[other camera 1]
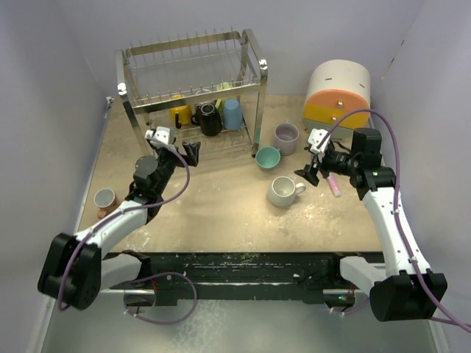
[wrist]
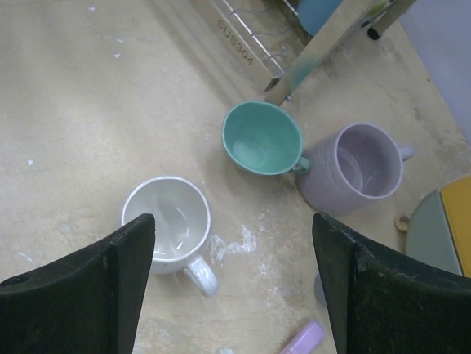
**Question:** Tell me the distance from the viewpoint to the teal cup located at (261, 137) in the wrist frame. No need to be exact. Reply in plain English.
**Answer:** Roughly 41 centimetres.

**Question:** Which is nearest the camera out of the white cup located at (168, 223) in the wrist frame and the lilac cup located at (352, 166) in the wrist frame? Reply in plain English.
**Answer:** It looks like the white cup is nearer.

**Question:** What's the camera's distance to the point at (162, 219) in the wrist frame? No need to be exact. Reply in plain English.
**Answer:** 36 centimetres or so.

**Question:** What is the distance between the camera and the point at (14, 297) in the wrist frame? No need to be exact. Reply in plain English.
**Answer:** Approximately 6 centimetres.

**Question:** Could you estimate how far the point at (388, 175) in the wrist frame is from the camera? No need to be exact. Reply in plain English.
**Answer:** Somewhere near 38 centimetres.

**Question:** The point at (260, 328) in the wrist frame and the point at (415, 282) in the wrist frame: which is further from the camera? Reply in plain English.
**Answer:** The point at (260, 328) in the wrist frame, it's more distant.

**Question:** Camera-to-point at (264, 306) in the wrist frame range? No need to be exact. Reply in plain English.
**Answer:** 37 centimetres, roughly.

